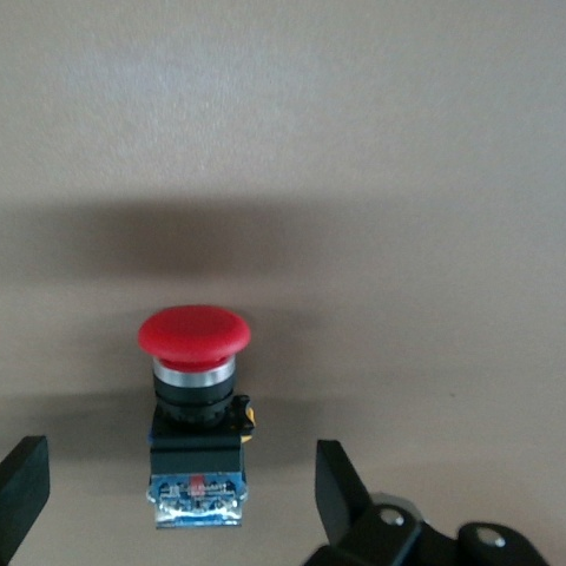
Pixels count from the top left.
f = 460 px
the red cap at (x=193, y=339) physical width = 3.8 cm
depth of the red cap at (x=193, y=339) = 15.4 cm
